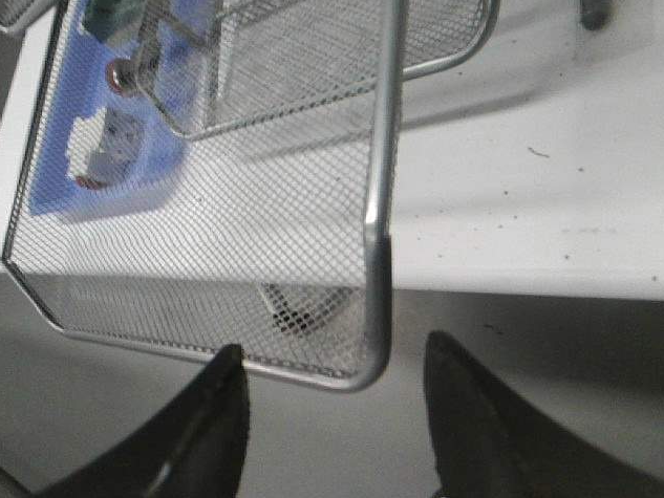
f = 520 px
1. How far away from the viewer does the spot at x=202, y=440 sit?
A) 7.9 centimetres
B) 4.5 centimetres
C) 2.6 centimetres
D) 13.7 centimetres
A) 7.9 centimetres
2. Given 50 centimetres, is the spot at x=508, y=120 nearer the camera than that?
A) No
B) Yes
B) Yes
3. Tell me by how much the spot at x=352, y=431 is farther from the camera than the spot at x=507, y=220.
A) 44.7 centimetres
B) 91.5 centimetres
B) 91.5 centimetres
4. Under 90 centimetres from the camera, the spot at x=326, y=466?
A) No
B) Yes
A) No
